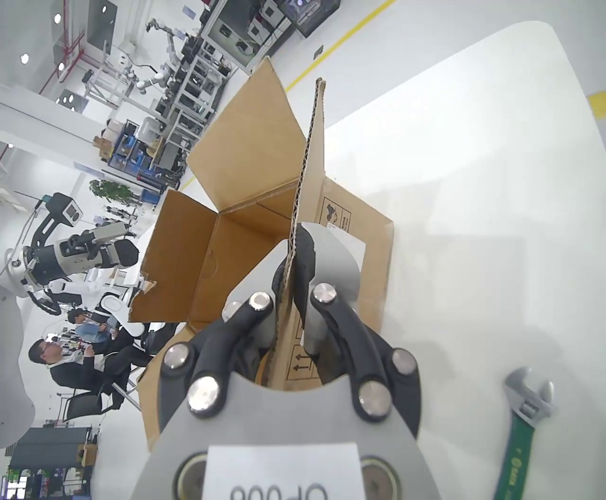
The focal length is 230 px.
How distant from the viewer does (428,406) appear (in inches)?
9.45

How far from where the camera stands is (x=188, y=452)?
48 mm

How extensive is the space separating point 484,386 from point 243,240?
0.44 meters

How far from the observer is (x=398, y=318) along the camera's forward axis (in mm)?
296

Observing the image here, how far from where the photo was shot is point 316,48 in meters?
2.13

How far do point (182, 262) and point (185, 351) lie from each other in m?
0.39

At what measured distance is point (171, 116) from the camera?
176.35 inches

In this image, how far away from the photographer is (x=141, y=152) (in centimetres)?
475.4

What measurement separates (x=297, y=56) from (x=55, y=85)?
6105mm

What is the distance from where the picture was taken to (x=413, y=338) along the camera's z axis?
0.27 metres

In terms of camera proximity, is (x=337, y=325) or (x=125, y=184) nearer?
(x=337, y=325)

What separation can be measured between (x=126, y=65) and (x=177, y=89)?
1.70 metres

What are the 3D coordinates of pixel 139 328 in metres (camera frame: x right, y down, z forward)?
(-1.483, 0.815, 2.135)

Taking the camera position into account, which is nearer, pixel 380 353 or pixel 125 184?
pixel 380 353

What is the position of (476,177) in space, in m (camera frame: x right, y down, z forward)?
(0.228, -0.082, 0.270)

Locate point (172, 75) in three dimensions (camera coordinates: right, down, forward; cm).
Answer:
(-242.3, -334.5, 429.5)

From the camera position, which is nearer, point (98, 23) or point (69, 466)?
point (69, 466)

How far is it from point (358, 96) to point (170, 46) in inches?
199.29

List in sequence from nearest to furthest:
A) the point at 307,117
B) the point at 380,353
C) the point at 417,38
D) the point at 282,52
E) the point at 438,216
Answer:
the point at 380,353 → the point at 438,216 → the point at 417,38 → the point at 307,117 → the point at 282,52

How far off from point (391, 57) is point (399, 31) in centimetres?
20.4

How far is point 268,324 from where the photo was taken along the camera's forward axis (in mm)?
84

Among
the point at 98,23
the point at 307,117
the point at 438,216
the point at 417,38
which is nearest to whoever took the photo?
the point at 438,216

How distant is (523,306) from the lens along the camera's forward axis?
0.20 metres
